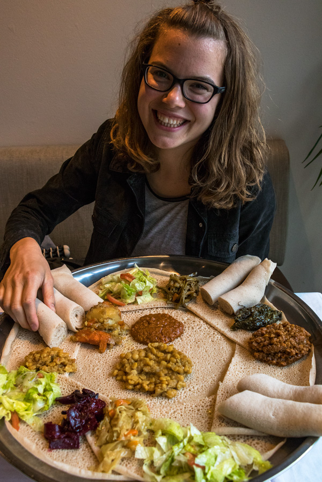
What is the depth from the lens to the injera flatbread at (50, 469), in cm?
51.2
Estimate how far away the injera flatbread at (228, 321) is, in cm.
71.2
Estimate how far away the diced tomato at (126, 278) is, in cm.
78.2
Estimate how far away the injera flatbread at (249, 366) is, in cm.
61.4
